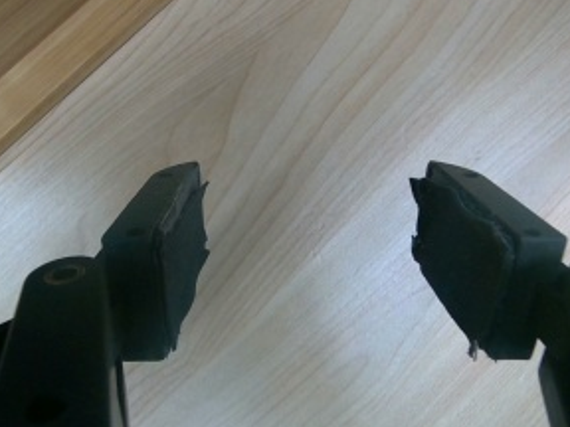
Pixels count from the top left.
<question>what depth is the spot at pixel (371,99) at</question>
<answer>198 mm</answer>
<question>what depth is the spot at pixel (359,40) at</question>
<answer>200 mm</answer>
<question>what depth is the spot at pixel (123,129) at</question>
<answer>193 mm</answer>
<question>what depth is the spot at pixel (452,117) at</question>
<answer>199 mm</answer>
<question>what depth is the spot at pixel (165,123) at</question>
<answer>194 mm</answer>
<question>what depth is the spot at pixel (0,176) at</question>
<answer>190 mm</answer>
